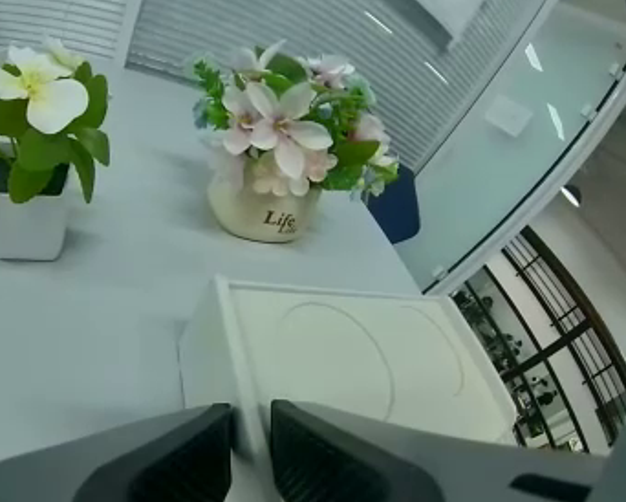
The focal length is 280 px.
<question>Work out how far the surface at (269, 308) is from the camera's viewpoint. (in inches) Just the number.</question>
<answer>5.7</answer>
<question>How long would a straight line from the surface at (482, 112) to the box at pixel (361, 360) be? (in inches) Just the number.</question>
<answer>47.1</answer>
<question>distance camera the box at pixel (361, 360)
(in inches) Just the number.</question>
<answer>6.2</answer>
